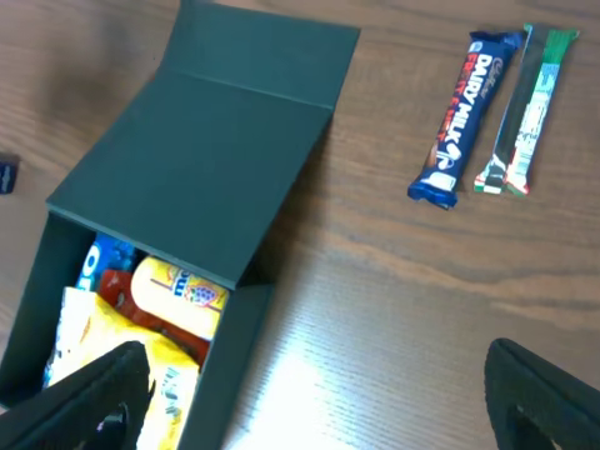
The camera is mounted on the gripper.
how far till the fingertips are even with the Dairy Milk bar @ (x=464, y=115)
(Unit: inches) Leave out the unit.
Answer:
9.8
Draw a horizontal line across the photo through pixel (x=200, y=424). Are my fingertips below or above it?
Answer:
above
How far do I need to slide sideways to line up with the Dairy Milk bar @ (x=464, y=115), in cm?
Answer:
11.7 to the right
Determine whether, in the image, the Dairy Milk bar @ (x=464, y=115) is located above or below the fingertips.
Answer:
above
